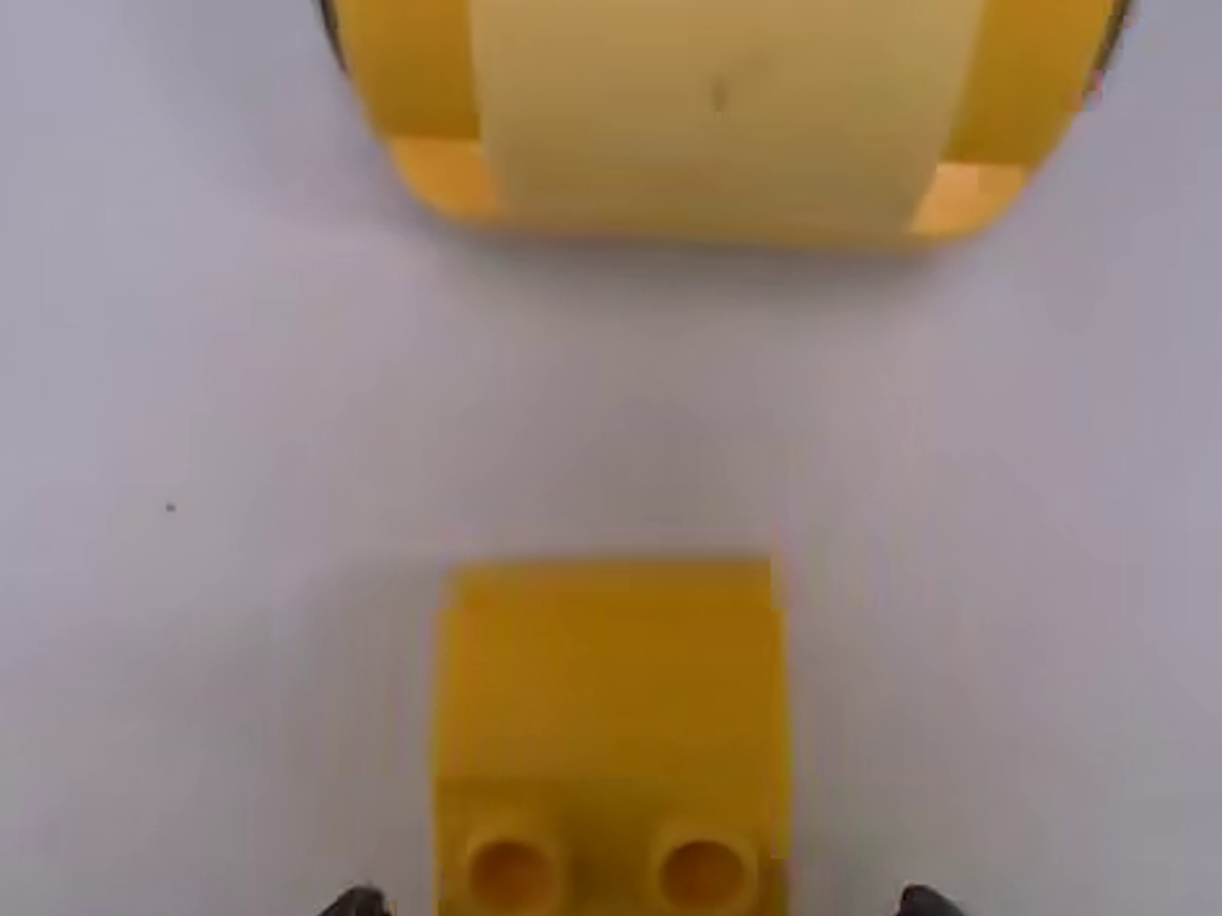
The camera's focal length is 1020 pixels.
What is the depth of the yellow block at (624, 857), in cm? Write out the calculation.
Real size ≈ 3.0 cm
Endpoints: (433, 861), (788, 854)
Size in pixels = √((788 − 433)² + (861 − 854)²) = 355 px
Distance from the camera = focal length × real size / size in pixels = 1020 × 3.0 / 355 = 8.6 cm
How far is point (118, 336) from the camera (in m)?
0.102
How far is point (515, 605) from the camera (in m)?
0.094
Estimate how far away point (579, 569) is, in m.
0.101
